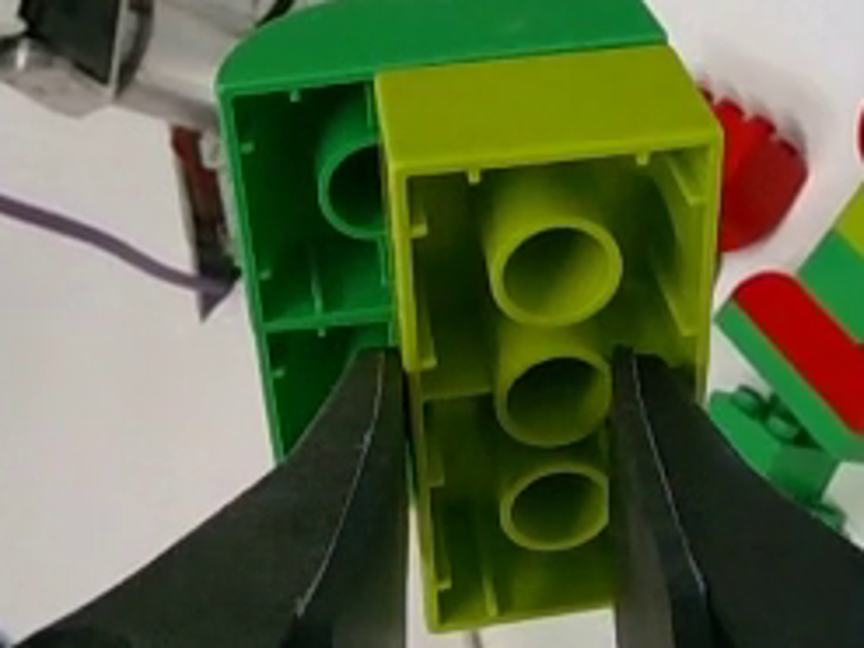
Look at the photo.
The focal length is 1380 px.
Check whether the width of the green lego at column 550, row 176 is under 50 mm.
yes
